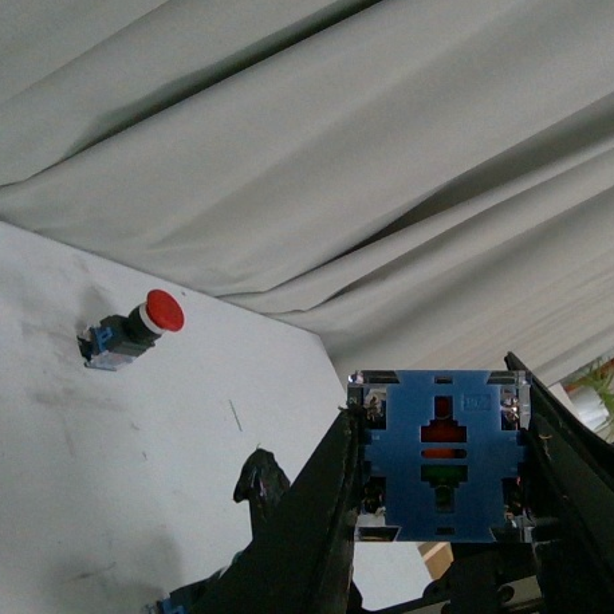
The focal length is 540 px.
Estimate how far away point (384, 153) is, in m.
0.518
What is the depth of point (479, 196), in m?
0.655
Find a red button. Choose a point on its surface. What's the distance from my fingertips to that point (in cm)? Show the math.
Where the fingertips would meet: at (434, 412), depth ≈ 10.2 cm
Red button: at (132, 329), depth ≈ 41.4 cm
Forward = object depth − fingertip depth = 41.4 − 10.2 = 31.2 cm
Right of the fingertips ≈ -20.7 cm
Down from the fingertips ≈ 0.1 cm
Distance = √(forward² + right² + down²) = √(31.2² + (-20.7)² + 0.1²) = 37.4 cm
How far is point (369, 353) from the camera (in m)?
0.993
